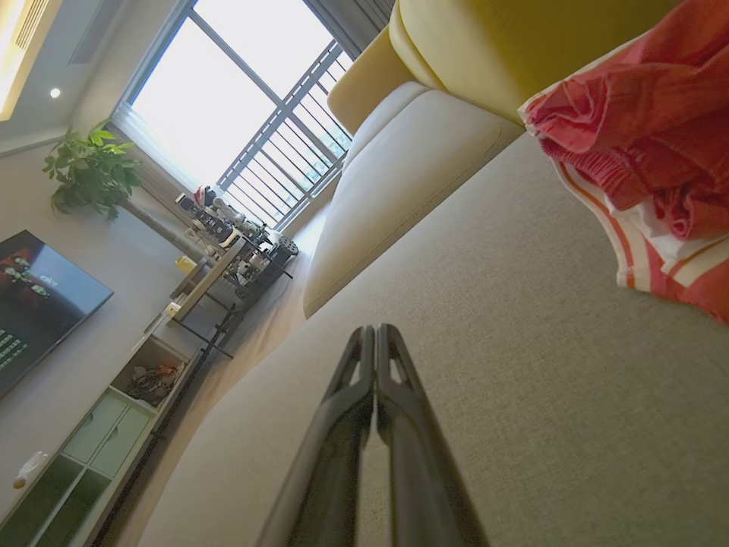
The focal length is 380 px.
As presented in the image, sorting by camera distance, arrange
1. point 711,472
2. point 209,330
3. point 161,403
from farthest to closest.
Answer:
point 209,330 > point 161,403 > point 711,472

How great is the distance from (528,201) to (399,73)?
233.5 cm

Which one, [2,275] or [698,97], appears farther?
[2,275]

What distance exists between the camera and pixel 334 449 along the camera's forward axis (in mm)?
65

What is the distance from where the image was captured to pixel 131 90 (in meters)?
3.385

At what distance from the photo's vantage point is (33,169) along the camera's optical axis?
299.3cm

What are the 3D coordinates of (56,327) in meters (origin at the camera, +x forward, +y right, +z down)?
(2.366, -1.942, 0.343)

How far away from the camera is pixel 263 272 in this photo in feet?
9.727

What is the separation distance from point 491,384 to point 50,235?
3.517m

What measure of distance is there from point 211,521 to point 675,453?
398 mm

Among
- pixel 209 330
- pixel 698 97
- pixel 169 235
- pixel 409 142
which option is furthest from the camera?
pixel 169 235

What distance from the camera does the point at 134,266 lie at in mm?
3093

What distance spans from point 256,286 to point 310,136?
1513mm

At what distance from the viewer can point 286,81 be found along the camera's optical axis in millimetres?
3348

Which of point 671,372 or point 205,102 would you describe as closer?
point 671,372

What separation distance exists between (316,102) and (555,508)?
3.686 m

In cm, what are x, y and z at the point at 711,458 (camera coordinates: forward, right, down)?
(12.9, 12.4, 6.6)

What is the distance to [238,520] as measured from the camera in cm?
33.3

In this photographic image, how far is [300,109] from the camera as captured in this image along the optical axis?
3.447 meters

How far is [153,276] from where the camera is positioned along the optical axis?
10.308 ft

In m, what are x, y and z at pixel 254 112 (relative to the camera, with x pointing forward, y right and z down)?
(3.495, -1.017, -1.486)

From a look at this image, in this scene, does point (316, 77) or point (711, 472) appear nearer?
point (711, 472)

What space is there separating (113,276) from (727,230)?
11.348 ft
